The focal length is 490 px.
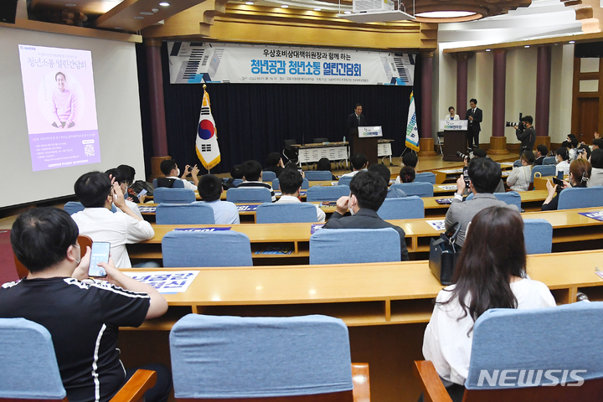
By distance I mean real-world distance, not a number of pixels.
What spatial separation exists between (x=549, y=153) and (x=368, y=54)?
206 inches

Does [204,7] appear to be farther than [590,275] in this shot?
Yes

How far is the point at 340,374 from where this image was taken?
1.33 metres

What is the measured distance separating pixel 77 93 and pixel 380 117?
7971mm

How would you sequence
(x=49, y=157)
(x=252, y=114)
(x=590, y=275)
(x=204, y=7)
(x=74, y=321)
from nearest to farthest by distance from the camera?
(x=74, y=321) < (x=590, y=275) < (x=49, y=157) < (x=204, y=7) < (x=252, y=114)

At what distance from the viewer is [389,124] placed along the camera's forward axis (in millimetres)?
13297

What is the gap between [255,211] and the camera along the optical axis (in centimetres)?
426

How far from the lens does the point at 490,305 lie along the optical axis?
151 centimetres

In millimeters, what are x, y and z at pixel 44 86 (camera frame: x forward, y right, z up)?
(6750, -3502, 1559)

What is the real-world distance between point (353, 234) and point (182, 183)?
360 centimetres

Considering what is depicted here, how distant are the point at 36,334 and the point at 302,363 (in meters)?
0.74

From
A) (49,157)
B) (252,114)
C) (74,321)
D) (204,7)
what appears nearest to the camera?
(74,321)

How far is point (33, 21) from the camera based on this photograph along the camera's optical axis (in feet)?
21.3

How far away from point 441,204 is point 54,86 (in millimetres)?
5562

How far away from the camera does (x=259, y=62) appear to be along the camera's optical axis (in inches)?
417

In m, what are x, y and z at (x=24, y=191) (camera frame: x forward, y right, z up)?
(6.63, -3.71, 0.13)

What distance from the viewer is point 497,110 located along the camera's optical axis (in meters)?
12.7

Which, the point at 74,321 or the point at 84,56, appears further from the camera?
the point at 84,56

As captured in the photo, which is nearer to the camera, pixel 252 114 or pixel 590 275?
pixel 590 275

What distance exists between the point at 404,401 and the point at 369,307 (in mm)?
564

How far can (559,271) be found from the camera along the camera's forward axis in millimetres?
2172

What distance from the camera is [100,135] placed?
7785 millimetres

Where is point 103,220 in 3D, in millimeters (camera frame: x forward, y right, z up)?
(2803, -1122, -111)
